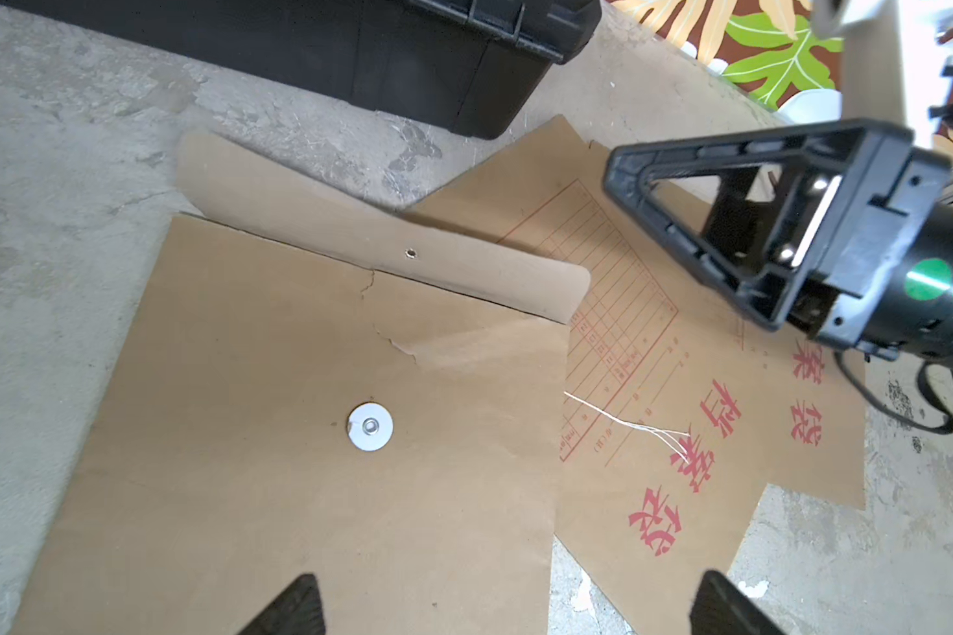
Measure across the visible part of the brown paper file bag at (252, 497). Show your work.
Physical span ≈ 24.3 cm
Edge pixels: (88, 439), (547, 603)
Apparent span = √((547 - 88)² + (603 - 439)²) = 487 px
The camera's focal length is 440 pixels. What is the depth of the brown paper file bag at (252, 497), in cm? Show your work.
Distance from the camera = focal length · physical span / apparent span = 440 · 24.3 / 487 = 22.0 cm
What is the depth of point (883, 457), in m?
0.47
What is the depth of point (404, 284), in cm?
27.2
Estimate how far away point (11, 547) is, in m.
0.18
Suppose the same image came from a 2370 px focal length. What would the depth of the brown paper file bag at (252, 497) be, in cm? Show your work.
Distance from the camera = focal length · physical span / apparent span = 2370 · 24.3 / 487 = 118.3 cm
